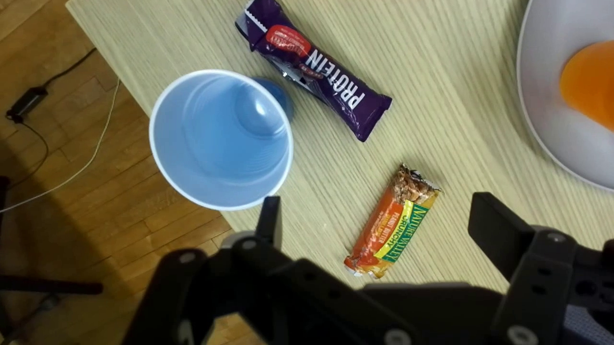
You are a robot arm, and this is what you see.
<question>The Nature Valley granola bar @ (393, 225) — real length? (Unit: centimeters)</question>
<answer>12 centimeters</answer>
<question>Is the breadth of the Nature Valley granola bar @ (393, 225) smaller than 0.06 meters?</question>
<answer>yes</answer>
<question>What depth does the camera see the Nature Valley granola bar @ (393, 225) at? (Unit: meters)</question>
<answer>0.33 meters</answer>
